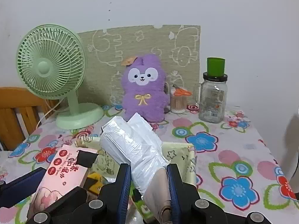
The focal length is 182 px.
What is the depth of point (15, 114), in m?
0.743
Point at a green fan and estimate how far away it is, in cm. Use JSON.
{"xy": [51, 69], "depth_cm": 40.0}
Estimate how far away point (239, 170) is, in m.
0.337
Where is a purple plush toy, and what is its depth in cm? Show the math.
Location: (143, 88)
Opposite edges: (123, 89), (164, 88)
Size in pixels = √((164 − 123)² + (89 − 88)²) = 41 px
Real size ≈ 12.3 cm
Distance from the camera = focal length × real size / size in pixels = 182 × 12.3 / 41 = 54.6 cm
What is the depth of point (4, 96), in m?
0.671
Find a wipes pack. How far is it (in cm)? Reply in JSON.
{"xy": [64, 173], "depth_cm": 13.9}
